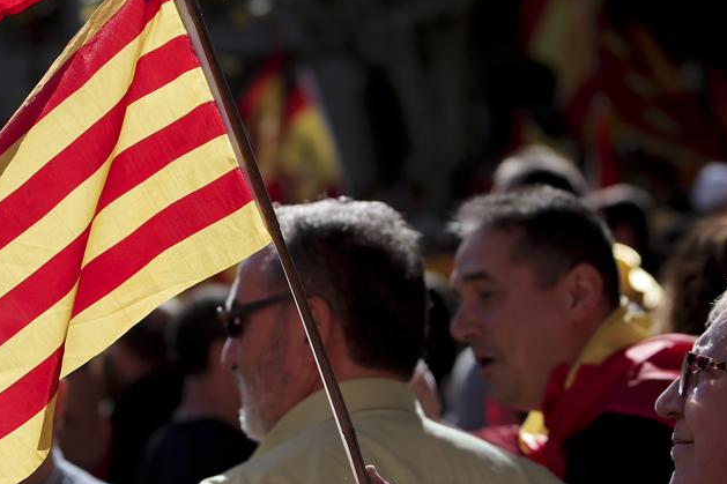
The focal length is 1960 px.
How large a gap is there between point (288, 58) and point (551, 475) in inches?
623

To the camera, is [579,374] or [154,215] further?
[579,374]

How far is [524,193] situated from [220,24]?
73.8 ft

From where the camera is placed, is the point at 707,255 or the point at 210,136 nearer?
the point at 210,136

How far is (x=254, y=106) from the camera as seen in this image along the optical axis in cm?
1581

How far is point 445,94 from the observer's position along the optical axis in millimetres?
23801

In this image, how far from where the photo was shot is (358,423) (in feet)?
13.0

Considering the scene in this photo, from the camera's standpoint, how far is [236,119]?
316 cm

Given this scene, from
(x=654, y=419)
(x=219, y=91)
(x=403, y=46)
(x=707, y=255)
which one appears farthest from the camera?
(x=403, y=46)

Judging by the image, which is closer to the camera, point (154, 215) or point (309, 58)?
point (154, 215)

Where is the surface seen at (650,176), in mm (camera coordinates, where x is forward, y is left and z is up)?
(17758, -2561, 592)

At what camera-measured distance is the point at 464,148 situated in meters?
23.8

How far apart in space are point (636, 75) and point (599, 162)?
210 inches

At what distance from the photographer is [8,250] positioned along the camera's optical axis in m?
3.37

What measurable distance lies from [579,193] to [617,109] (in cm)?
1090

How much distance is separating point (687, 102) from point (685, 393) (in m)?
16.8

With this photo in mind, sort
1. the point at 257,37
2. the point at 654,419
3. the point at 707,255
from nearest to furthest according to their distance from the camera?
the point at 654,419 → the point at 707,255 → the point at 257,37

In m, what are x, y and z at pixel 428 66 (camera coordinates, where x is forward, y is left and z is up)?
(24.24, -0.80, 2.17)

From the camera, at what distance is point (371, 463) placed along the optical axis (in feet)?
12.8

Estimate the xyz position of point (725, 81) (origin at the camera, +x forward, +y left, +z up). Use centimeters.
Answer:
(2245, -408, 182)

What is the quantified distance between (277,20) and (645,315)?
1859cm

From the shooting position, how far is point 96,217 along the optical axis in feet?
11.3

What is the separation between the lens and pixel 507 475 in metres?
4.02
